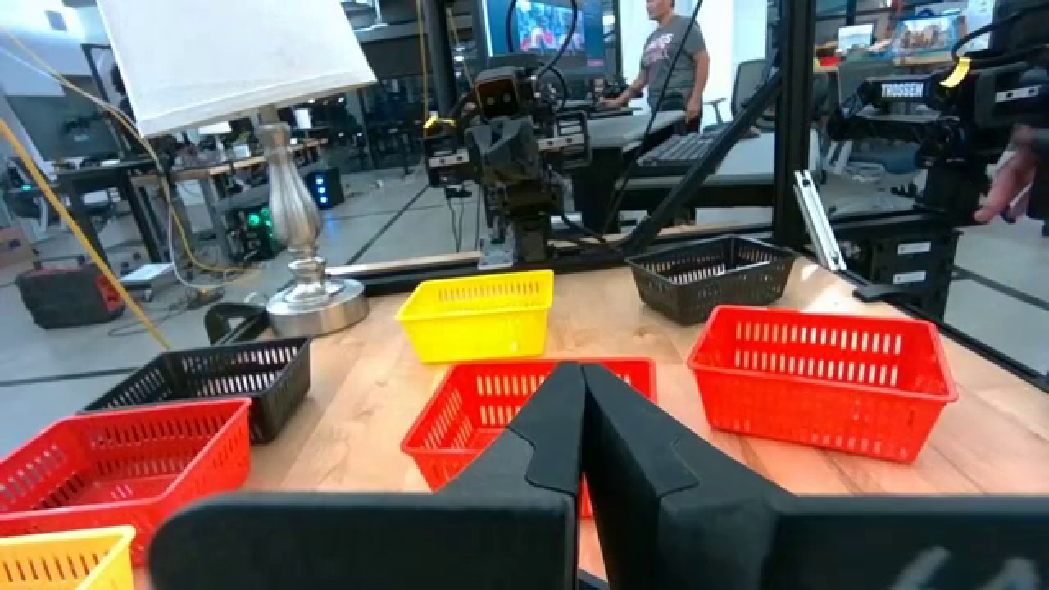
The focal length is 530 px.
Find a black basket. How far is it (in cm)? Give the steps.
Location: (751, 269)
Edge pixels: (639, 295), (793, 260)
Apparent size = sqrt((793 - 639)^2 + (295 - 260)^2) = 158 px
True size ≈ 16.5 cm
Depth = focal length * true size / apparent size = 530 * 16.5 / 158 = 55.3 cm
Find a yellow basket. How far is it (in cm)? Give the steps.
Location: (471, 318)
Edge pixels: (401, 322), (548, 312)
Apparent size = sqrt((548 - 401)^2 + (322 - 312)^2) = 147 px
True size ≈ 14.1 cm
Depth = focal length * true size / apparent size = 530 * 14.1 / 147 = 50.8 cm
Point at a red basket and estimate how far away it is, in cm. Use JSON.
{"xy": [110, 469], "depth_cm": 40.4}
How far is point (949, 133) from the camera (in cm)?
70.4
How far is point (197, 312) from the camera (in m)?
3.127
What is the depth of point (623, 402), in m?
0.085
